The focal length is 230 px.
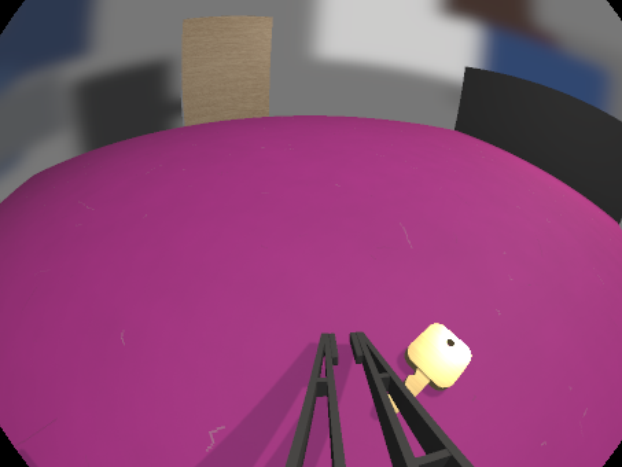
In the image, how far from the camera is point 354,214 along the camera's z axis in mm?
163

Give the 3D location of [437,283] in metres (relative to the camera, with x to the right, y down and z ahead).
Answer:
(0.068, 0.027, 0.109)

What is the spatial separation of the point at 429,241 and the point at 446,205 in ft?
0.245

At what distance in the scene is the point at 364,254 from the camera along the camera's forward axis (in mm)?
127

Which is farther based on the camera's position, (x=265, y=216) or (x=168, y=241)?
(x=265, y=216)

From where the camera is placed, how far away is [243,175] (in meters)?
0.216

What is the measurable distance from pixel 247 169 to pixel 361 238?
5.87 inches

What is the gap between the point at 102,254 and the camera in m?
0.109

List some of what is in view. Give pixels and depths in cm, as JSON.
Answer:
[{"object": "key", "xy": [434, 360], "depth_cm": 7.0}]

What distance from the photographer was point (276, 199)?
0.175 metres

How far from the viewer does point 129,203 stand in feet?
0.538

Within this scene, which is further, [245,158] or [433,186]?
[245,158]

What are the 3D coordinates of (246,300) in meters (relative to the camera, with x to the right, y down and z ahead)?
(-0.029, 0.030, 0.097)

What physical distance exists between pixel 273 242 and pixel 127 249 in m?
0.099

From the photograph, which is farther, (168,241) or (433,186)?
(433,186)

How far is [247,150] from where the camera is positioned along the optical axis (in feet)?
0.956

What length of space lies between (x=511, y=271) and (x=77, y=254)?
0.306m

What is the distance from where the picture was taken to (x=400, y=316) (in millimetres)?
93
